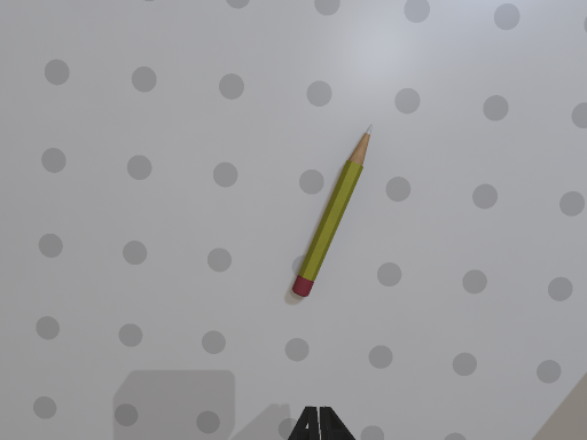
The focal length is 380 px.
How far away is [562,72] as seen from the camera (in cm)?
20.6

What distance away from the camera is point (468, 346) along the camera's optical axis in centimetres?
21.8

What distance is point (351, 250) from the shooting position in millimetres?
215

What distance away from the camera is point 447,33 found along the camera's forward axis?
0.206m

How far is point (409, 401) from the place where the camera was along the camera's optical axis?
0.221 metres

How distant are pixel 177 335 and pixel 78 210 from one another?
91 mm

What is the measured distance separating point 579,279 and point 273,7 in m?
0.229

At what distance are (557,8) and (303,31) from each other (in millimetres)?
138

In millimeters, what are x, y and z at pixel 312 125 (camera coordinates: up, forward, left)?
(53, 210, -11)

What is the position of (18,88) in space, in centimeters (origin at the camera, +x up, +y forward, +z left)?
(7.3, 21.1, 15.3)

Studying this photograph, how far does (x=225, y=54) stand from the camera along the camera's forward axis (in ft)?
0.683

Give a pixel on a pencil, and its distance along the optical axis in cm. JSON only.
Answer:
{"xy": [331, 218], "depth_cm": 20.5}

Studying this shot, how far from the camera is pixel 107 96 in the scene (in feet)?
0.691

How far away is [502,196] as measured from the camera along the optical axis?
21.2 centimetres

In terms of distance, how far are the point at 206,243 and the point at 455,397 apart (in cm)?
17.0
